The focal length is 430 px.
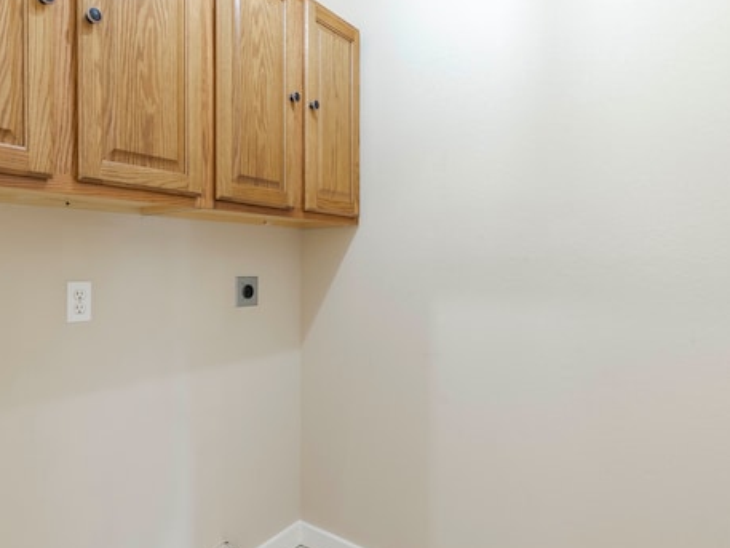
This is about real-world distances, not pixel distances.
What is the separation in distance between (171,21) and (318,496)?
185 cm

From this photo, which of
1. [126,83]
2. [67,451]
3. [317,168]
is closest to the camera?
[126,83]

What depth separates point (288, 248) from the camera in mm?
1961

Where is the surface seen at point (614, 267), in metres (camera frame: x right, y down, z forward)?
(0.75, -0.02, 1.24)

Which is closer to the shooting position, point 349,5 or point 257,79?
point 257,79

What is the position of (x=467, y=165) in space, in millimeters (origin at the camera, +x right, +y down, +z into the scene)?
(370, -388, 1513)

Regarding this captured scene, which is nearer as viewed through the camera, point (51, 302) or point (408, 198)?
point (51, 302)

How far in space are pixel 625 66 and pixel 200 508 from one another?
204 centimetres

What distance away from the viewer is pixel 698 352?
3.67 ft

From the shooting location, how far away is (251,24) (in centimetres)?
135

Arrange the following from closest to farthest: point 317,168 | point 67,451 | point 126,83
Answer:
point 126,83, point 67,451, point 317,168

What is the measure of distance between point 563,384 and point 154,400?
1.34 metres

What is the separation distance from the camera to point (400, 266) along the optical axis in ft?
5.54

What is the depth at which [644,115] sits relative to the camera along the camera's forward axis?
1183 mm

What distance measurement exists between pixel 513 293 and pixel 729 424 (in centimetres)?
67

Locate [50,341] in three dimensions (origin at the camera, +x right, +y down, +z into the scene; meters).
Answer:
(-0.86, 0.19, 1.26)

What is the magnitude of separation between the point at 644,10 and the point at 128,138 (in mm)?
1436

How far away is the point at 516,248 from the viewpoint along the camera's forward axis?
141cm

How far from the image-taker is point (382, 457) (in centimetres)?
175

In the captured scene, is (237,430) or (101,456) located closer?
(101,456)

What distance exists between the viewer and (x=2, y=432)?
3.84 ft

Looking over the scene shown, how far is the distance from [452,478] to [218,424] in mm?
909

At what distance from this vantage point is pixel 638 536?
1204mm
